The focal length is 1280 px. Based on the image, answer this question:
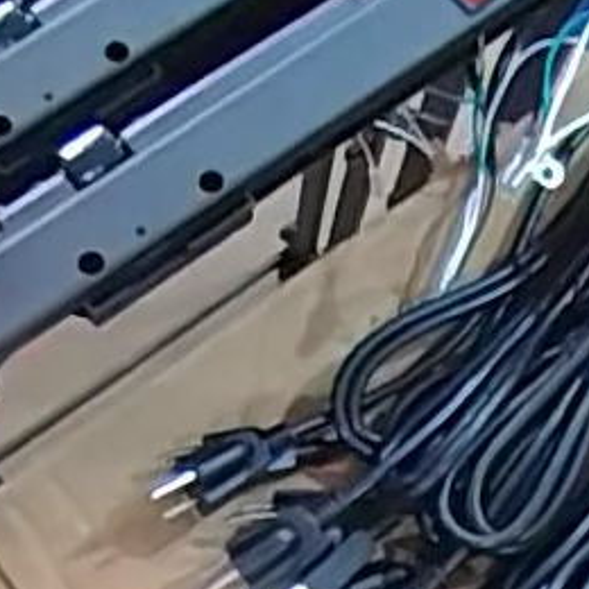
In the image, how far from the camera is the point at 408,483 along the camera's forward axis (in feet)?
1.670

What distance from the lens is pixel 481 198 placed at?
23.34 inches

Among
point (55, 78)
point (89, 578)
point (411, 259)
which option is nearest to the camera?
point (55, 78)

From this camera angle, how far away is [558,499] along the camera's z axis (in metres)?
0.511

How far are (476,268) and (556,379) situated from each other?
8.0 centimetres

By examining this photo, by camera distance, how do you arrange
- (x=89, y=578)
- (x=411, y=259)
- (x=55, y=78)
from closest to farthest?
(x=55, y=78) → (x=89, y=578) → (x=411, y=259)

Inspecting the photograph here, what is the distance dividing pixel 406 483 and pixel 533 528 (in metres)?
0.055

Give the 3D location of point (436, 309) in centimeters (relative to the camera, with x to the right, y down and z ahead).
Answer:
(6.3, 0.7, 57.0)

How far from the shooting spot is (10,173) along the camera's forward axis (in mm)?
465

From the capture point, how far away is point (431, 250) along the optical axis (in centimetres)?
60.0

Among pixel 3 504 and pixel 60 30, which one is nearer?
pixel 60 30

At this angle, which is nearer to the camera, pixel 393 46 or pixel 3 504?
pixel 393 46

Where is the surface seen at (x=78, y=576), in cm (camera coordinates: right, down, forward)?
(-9.0, 11.8, 53.5)

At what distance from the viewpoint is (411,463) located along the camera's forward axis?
0.510 meters

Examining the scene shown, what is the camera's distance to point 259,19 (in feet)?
1.617

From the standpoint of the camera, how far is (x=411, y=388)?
22.00 inches

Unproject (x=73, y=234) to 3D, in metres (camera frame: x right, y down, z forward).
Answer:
(-0.074, -0.020, 0.443)

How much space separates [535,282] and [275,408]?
0.129 meters

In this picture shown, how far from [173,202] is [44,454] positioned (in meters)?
0.167

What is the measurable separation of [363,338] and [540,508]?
114 millimetres

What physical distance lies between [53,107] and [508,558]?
9.96 inches

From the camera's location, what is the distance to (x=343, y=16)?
48.8 centimetres
